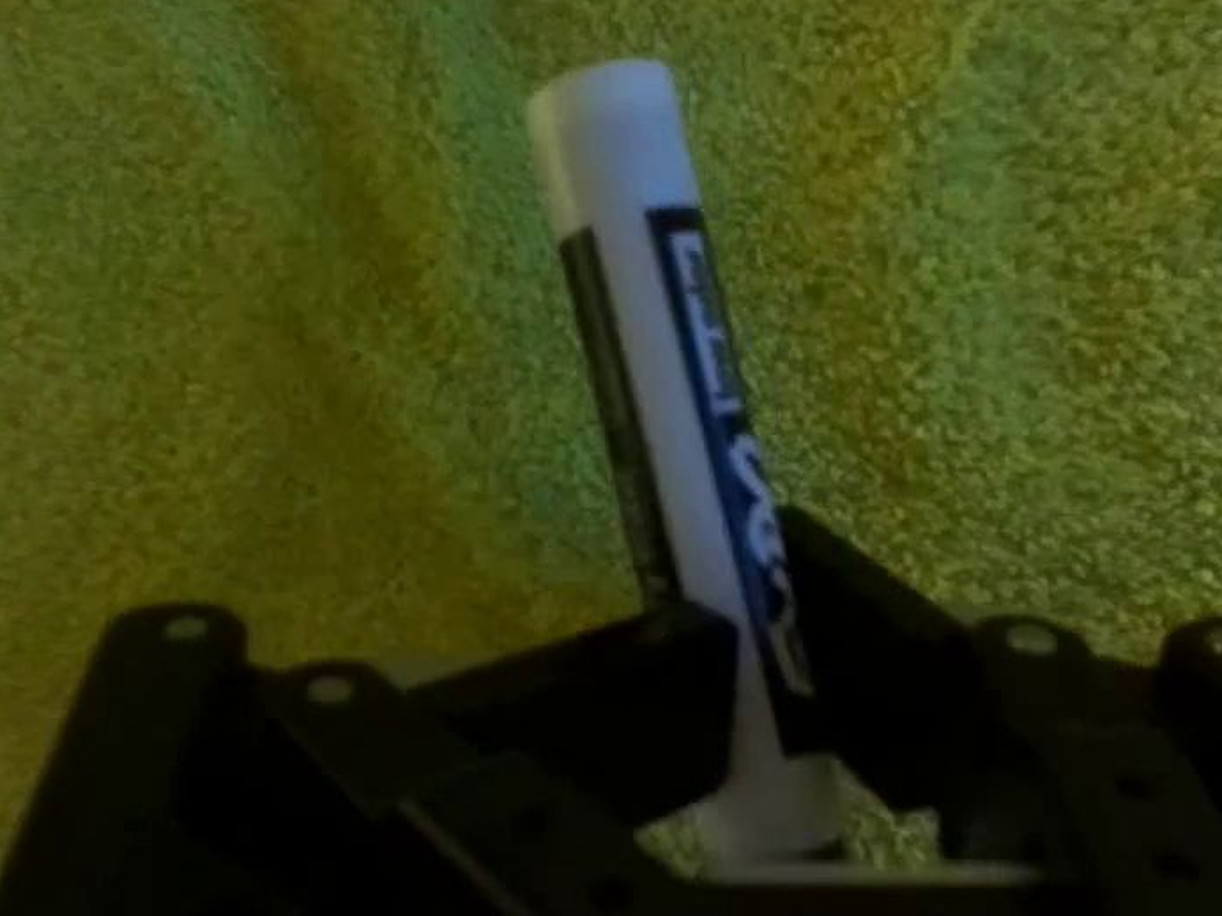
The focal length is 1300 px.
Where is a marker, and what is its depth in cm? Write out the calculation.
Position in the image: (605, 112)
Endpoints: (617, 482), (758, 449)
Apparent size = √((758 − 617)² + (482 − 449)²) = 145 px
True size ≈ 1.6 cm
Depth = focal length × true size / apparent size = 1300 × 1.6 / 145 = 14.3 cm
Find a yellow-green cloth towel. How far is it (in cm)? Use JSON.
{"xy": [55, 328], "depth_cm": 21.2}
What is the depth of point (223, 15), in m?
0.203
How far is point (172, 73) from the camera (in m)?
0.205
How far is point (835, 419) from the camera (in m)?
0.183
